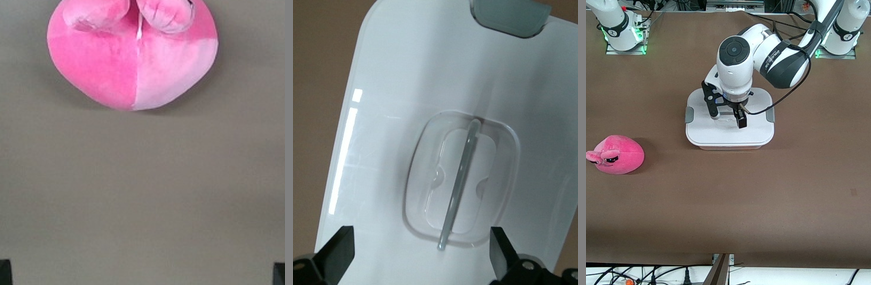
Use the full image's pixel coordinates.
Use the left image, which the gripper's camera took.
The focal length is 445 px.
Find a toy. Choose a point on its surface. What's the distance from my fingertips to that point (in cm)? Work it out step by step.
Where the fingertips would meet: at (147, 274), depth: about 16.4 cm
Toy: at (134, 41), depth: about 42.3 cm
Ahead = object depth - fingertip depth = 42.3 - 16.4 = 25.9 cm
Right of the fingertips: about -3.0 cm
Down from the fingertips: about -12.7 cm
Distance = sqrt(ahead^2 + right^2 + down^2) = sqrt(25.9^2 + (-3.0)^2 + (-12.7)^2) = 29.0 cm
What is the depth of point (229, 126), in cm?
59.0
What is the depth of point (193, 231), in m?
0.62
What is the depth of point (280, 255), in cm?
62.7
